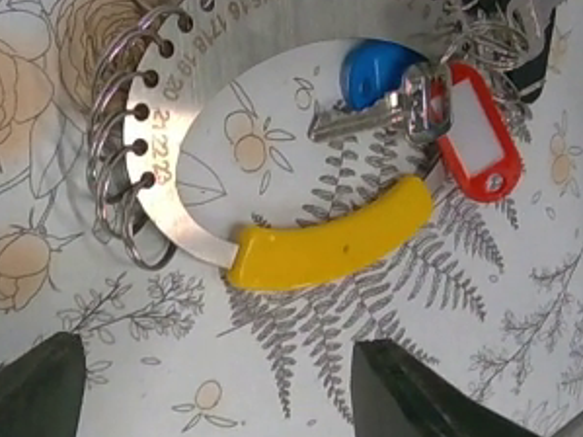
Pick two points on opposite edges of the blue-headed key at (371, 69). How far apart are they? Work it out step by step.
Actual size ≈ 1.9 cm
Opposite edges: (350, 48), (393, 91)
Apparent size = √((393 − 350)² + (91 − 48)²) = 61 px
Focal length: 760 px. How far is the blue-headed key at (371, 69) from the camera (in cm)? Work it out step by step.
Depth = focal length × actual size ÷ apparent size = 760 × 1.9 ÷ 61 = 23.7 cm
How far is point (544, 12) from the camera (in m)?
0.275
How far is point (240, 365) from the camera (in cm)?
21.2
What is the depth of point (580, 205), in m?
0.311
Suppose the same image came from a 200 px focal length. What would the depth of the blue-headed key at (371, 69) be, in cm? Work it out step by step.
Depth = focal length × actual size ÷ apparent size = 200 × 1.9 ÷ 61 = 6.2 cm
